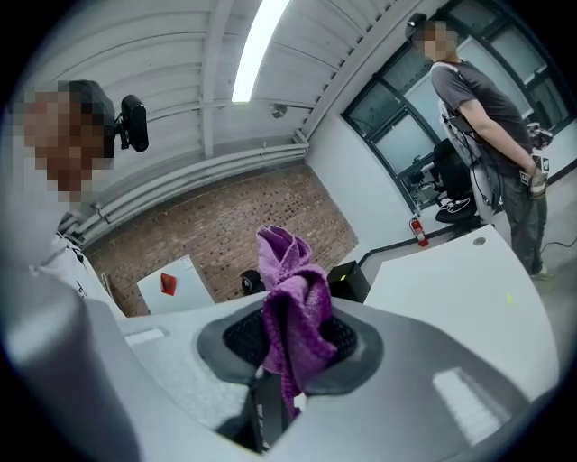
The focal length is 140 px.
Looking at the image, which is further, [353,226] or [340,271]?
[353,226]

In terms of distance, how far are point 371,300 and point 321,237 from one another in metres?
1.787

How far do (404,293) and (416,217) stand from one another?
6.072 feet

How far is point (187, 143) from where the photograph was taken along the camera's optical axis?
1.304 metres

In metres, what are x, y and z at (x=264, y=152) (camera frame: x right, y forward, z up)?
(-0.448, 1.940, 1.166)

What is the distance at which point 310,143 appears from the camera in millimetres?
2473

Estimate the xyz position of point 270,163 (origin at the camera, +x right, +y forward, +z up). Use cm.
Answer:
(-41.9, 228.8, 114.8)

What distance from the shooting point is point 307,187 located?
8.354ft

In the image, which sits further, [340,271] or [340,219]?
[340,219]

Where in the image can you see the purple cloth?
(291, 297)

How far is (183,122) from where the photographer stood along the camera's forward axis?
104.9 cm

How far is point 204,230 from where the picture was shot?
155.8 centimetres

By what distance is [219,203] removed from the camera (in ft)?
5.765

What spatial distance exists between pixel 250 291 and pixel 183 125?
1.923 meters

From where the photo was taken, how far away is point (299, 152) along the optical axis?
2.416 m

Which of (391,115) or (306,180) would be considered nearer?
(391,115)

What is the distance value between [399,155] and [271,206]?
86.07 inches

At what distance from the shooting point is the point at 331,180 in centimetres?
252.5
